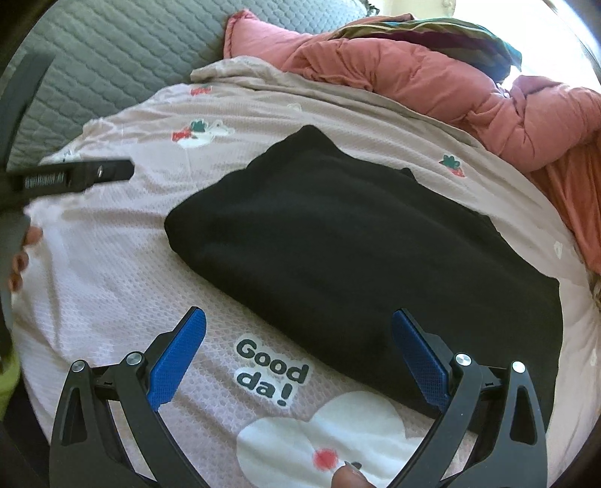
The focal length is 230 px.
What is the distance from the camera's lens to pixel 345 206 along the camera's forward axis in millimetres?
184

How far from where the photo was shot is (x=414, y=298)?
13.9 cm

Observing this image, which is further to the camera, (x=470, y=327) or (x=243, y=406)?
(x=470, y=327)

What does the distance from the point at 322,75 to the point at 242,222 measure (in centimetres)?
45.4

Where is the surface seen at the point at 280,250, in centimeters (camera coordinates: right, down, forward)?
(-1.2, 0.3, 15.5)

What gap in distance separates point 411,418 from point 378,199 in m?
0.184

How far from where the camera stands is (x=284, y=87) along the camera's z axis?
1.449ft

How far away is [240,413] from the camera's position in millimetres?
99

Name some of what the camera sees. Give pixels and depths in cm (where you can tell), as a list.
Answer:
- striped cloth (451, 38)
- pink printed bedsheet (113, 285): 13.5 cm
- folded black garment (361, 255): 15.4 cm

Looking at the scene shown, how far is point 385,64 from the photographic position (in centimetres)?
34.3

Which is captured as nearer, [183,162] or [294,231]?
[294,231]

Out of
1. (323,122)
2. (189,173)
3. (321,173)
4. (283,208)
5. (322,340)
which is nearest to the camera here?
(322,340)

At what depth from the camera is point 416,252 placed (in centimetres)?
16.9

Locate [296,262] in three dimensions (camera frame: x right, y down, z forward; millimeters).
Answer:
(-1, 11, 149)

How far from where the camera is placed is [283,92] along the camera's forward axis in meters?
0.447

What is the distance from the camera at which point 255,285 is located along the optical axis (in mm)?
137

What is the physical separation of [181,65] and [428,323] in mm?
823

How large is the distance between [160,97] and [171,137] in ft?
0.779
